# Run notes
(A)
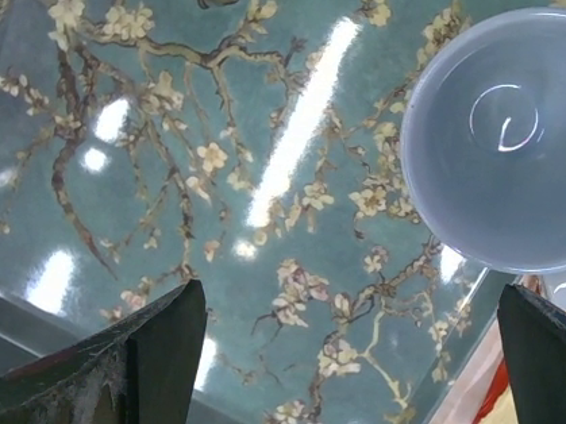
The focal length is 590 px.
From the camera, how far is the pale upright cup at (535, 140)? 24.1 cm.
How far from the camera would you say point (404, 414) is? 31.9 cm.
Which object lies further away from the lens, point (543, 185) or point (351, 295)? Point (351, 295).
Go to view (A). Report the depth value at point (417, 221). 29.0 cm.
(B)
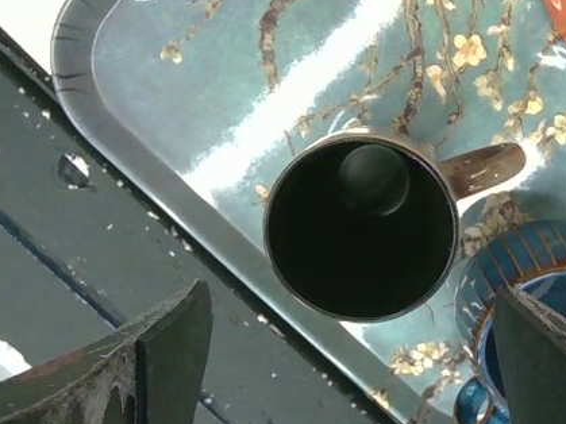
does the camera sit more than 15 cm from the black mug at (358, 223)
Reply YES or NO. YES.
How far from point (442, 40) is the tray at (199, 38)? 11.2 cm.
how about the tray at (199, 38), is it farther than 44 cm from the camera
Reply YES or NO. NO.
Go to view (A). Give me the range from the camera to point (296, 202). 30.4 cm.
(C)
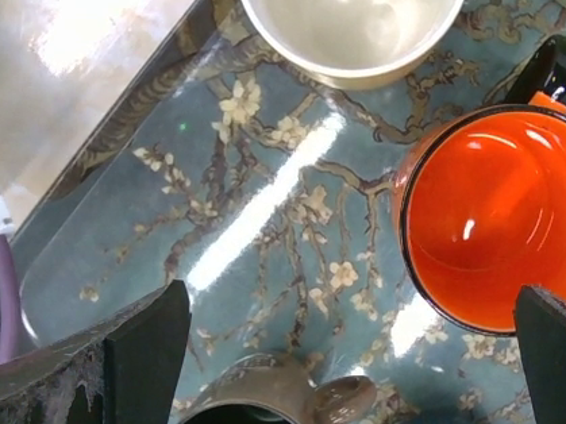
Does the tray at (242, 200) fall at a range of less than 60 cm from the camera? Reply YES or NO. YES.
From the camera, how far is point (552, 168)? 25.9 cm.
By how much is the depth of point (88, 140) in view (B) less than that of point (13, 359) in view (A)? 9.8 cm.
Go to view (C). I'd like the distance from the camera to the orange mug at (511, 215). 29.2 cm.
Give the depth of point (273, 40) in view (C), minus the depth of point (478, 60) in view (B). -5.4 cm.
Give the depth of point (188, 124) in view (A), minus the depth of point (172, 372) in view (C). 17.0 cm.
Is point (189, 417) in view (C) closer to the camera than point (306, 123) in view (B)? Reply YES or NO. YES.
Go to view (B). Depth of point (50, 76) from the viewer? 30.5 cm.
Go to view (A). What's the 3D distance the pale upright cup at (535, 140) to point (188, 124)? 17.1 cm.
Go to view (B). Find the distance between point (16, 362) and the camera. 34.0 cm.
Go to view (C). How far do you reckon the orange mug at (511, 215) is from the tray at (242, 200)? 14.1 cm.
